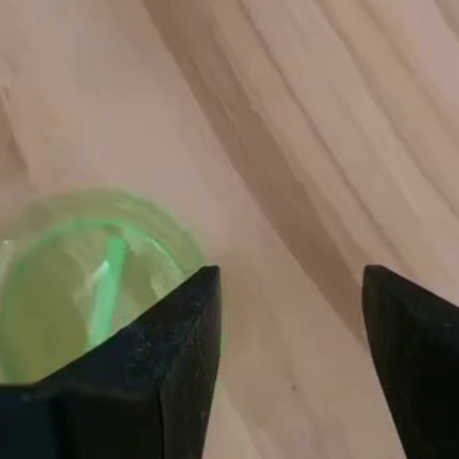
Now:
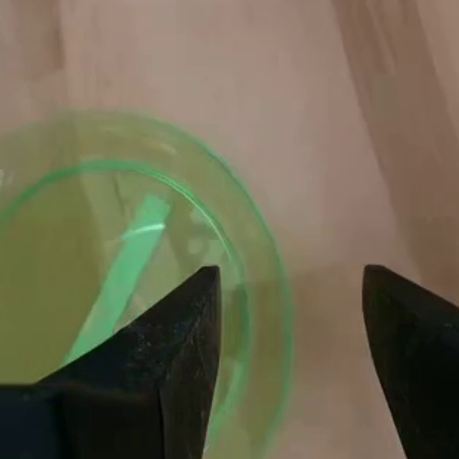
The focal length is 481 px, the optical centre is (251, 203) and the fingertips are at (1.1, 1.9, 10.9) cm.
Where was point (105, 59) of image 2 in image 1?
[54, 156]
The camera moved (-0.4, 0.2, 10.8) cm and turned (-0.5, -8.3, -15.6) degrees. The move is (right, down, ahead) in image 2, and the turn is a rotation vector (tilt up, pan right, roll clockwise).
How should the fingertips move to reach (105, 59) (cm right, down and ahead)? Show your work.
Same point in image 1: (54, 156)
Lens distortion: small
With the camera's turn undone = (54, 156) rotated by (0.5, 8.3, 15.6) degrees = (150, 114)
Parallax in y = 114 − 59 = 55 px
Pixels from centre = 114 − 203 = -89 px
Depth = (focal length × move down − pixels from centre × move ahead) / parallax = (481 × 0.2 − (-89) × 10.8) / 55 = (96.2 − (-961.2)) / 55 = 1057.4 / 55 = 19.2 cm
Right of the camera = (x − centre x) × depth / focal length = (105 − 251) × 19.2 / 481 = -5.8 cm
Down from the camera = (y − centre y) × depth / focal length = (59 − 203) × 19.2 / 481 = -5.7 cm
Offset = (right, down, depth) − fingertips = (-5.8, -5.7, 19.2) − (1.1, 1.9, 10.9) = (-6.9, -7.6, 8.3) cm
Is that point where the fingertips would close? no
